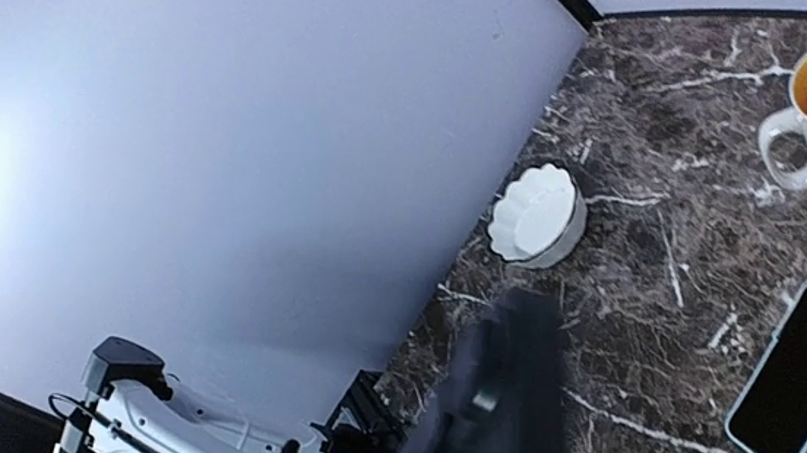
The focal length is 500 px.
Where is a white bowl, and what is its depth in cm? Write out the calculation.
Pixel: (540, 214)
Endpoints: (511, 262), (568, 175)
Size in pixels = √((568 - 511)² + (262 - 175)²) = 104 px
True size ≈ 12.9 cm
Distance = focal length × true size / size in pixels = 500 × 12.9 / 104 = 62.0 cm
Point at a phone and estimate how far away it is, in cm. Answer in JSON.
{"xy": [803, 373], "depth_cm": 29.3}
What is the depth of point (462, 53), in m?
0.704
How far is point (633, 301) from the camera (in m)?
0.471
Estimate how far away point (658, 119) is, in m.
0.531
